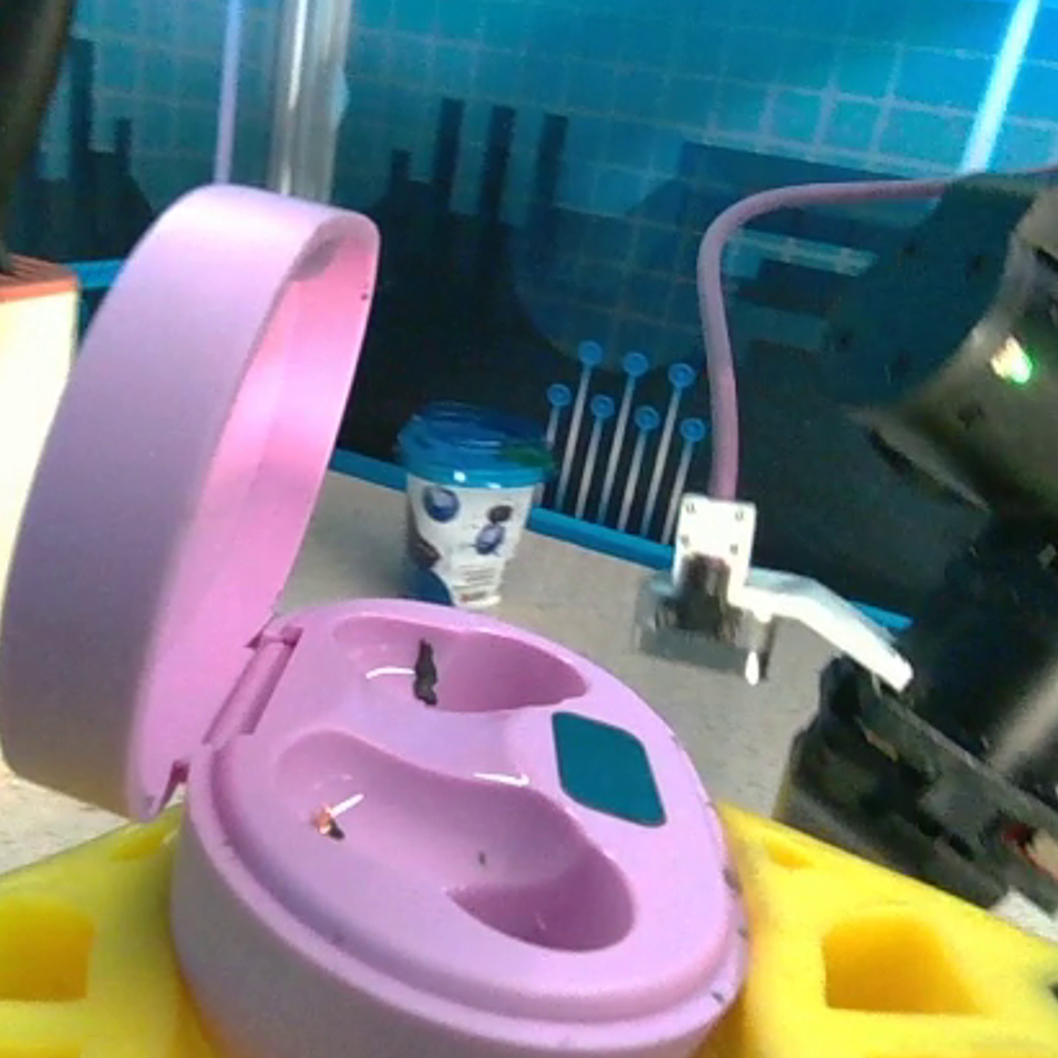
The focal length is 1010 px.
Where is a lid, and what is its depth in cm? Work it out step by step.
Position in the image: (463, 445)
Edges: (401, 434), (552, 459)
Size in the image = √((552 - 401)² + (459 - 434)²) = 153 px
Physical size ≈ 9.1 cm
Depth = focal length × physical size / size in the image = 1010 × 9.1 / 153 = 60.1 cm
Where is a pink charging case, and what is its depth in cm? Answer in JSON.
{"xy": [561, 930], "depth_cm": 6.4}
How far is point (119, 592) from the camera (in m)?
0.059
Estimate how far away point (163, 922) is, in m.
0.066
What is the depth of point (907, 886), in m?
0.071
